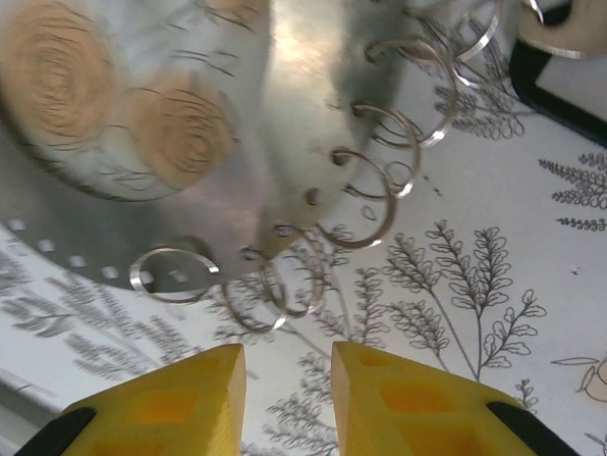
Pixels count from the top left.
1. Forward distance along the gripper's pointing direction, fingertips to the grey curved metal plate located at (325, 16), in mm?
29
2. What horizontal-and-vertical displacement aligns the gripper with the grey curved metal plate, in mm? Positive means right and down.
(+8, -74)
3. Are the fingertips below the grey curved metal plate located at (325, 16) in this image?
yes
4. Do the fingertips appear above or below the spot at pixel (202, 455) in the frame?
above
